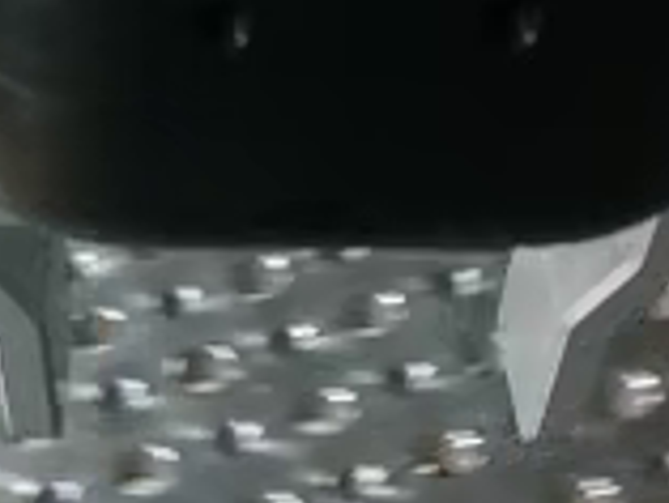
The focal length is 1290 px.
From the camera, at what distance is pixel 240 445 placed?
19.3 cm

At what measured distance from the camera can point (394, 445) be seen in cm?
19.3

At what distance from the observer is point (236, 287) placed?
0.695ft

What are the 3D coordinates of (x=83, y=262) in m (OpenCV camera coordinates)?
(-0.042, 0.002, 0.215)

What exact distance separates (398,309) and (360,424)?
0.074 feet

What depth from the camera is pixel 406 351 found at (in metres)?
0.204

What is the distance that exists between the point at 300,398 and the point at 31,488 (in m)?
0.043

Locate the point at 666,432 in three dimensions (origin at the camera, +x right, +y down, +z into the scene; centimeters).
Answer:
(4.8, 2.7, 19.5)

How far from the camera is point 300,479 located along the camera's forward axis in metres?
0.190

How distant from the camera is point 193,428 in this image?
0.195m

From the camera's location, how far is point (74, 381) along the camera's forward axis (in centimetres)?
20.1

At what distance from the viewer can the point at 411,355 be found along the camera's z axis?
0.204 m

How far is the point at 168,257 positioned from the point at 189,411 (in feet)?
0.102

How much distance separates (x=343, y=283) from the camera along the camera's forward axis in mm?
213

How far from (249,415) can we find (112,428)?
21mm

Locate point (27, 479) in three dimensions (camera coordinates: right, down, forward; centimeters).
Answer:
(-4.6, 3.4, 18.9)
